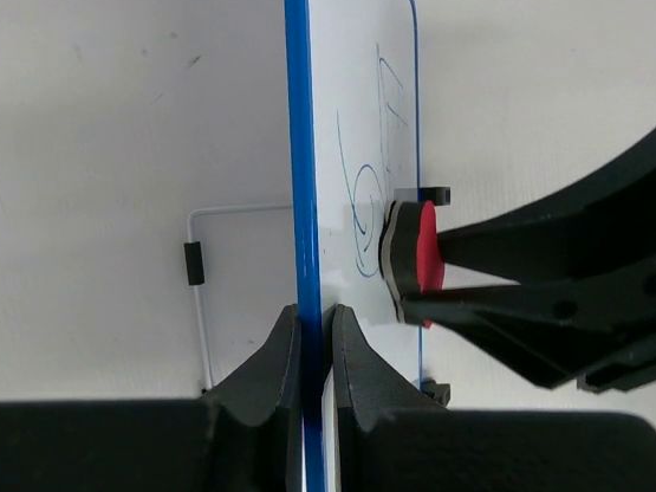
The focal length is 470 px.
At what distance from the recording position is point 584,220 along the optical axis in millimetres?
203

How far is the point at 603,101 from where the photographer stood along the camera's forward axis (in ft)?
1.15

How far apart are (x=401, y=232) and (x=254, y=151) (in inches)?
4.39

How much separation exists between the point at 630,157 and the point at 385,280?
0.353 ft

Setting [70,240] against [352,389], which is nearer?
[352,389]

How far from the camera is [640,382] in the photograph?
0.638 feet

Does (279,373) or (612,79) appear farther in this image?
(612,79)

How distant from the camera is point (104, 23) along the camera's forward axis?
0.26 metres

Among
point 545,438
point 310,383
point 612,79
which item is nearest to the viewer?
point 545,438

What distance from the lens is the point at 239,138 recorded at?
11.31 inches

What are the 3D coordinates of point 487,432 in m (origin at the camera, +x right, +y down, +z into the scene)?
(0.014, 0.016, 0.042)

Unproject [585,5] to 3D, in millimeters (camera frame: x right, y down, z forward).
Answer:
(168, -157, 339)

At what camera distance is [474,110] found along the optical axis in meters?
0.33

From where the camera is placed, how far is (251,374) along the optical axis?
0.10 m

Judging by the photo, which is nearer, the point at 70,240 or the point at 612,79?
the point at 70,240

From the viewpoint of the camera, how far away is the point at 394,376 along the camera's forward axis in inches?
3.94

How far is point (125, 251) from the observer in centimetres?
27.5

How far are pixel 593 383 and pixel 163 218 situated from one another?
0.23m

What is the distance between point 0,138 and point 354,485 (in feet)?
0.87

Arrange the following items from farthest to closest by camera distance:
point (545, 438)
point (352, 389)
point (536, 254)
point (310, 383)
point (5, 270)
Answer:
1. point (5, 270)
2. point (536, 254)
3. point (310, 383)
4. point (352, 389)
5. point (545, 438)

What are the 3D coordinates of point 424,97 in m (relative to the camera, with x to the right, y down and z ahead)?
(0.060, -0.092, 0.318)

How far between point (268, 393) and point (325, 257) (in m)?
0.06

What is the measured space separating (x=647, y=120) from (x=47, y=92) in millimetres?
381
